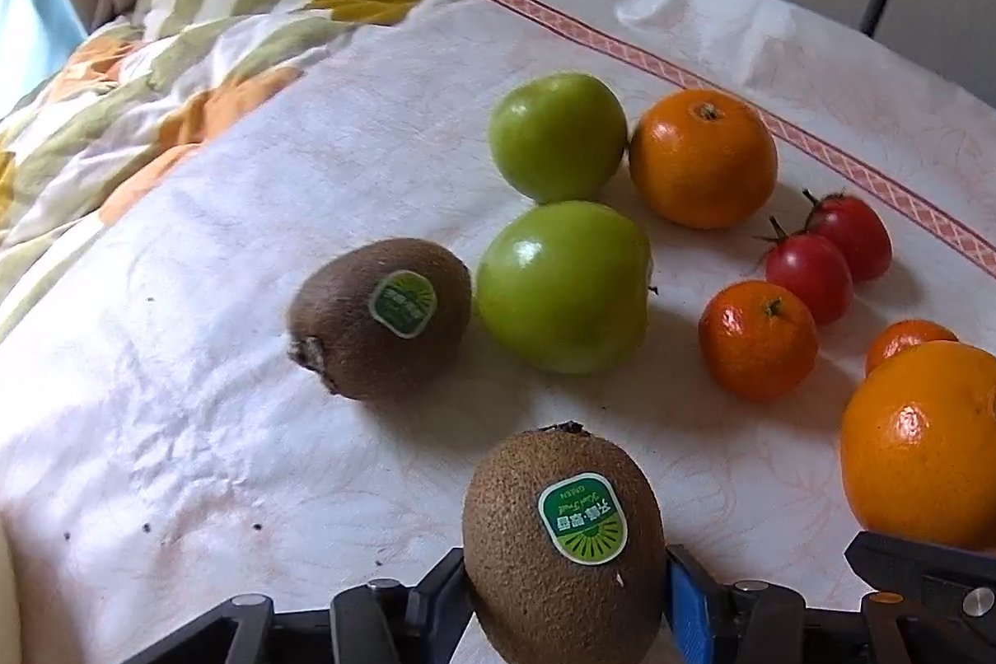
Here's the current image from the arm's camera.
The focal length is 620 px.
With a dark bar growing down from the image's top, would the orange near (942, 440) stay uncovered longer than the brown kiwi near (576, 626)? no
Would cropping away the right half of the photo leave the orange near (942, 440) in it? no
In a mirror-image copy of this photo, is the orange near (942, 440) to the right or left of the brown kiwi? left
